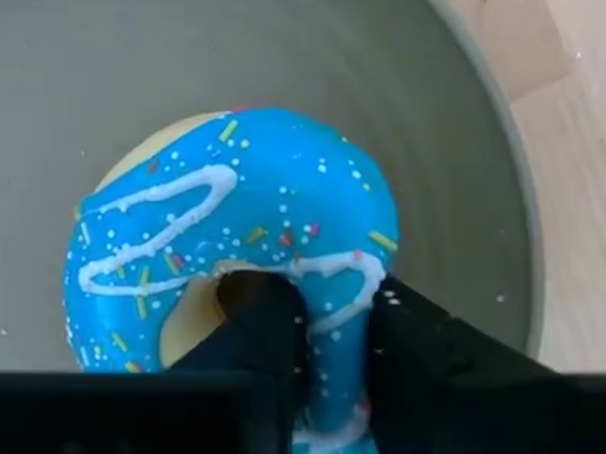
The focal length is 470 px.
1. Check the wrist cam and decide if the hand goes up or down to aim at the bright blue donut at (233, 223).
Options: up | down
up
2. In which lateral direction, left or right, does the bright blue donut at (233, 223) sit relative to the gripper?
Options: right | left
left
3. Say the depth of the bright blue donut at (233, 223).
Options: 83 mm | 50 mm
83 mm
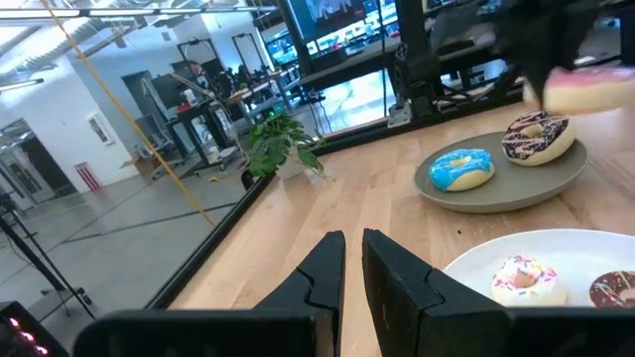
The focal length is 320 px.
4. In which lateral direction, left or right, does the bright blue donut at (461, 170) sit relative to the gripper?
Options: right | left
right
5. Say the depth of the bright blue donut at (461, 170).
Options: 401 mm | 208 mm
401 mm
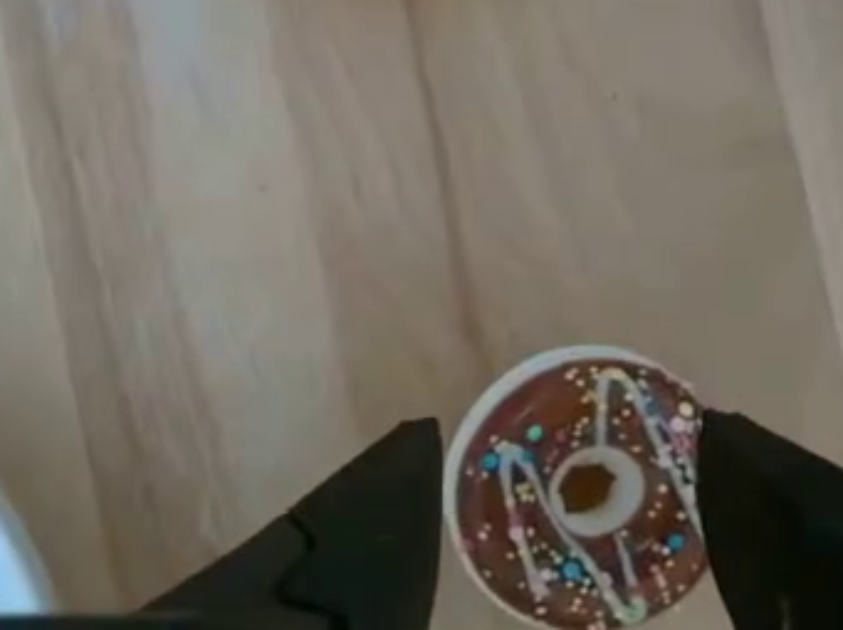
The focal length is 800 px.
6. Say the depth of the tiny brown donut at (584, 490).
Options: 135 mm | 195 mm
135 mm
